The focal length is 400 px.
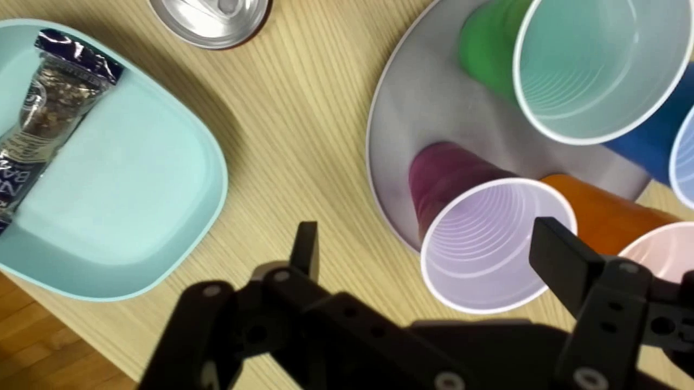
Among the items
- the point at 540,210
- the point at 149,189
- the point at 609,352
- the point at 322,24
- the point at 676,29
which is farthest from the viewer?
the point at 149,189

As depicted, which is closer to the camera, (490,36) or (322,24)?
(490,36)

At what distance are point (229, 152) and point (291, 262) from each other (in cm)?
21.0

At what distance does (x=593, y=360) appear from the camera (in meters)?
0.074

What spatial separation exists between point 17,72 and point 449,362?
1.102 feet

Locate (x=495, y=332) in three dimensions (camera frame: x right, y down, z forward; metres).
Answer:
(0.034, 0.032, 0.093)

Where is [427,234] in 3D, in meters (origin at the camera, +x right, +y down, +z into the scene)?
(0.046, 0.023, 0.235)

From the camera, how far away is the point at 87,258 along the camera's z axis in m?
0.332

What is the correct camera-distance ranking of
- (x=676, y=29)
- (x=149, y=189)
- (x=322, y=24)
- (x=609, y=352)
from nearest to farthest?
(x=609, y=352), (x=676, y=29), (x=322, y=24), (x=149, y=189)

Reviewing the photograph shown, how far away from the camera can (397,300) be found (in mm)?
393

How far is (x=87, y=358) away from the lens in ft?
4.115

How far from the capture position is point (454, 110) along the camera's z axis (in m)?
0.320

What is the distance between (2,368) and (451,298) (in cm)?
157.1

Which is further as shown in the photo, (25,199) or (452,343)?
(25,199)

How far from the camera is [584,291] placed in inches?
4.93

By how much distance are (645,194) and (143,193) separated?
0.446 meters

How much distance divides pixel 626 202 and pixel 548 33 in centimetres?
13.7

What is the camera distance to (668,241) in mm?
273

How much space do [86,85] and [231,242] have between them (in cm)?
15.7

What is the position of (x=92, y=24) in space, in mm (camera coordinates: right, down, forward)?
(-173, -115, 268)

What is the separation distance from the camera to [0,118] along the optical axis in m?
0.282

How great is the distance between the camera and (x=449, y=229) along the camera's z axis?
33.1 cm
